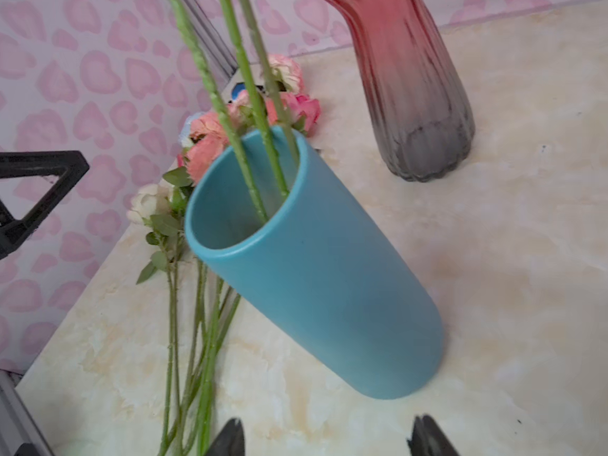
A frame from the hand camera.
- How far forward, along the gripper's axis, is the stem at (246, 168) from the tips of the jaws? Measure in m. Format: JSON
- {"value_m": 0.119}
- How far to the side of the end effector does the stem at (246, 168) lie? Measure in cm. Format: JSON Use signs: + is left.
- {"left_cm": 3.9}
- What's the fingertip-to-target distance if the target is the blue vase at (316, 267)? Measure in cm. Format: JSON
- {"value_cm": 7.7}
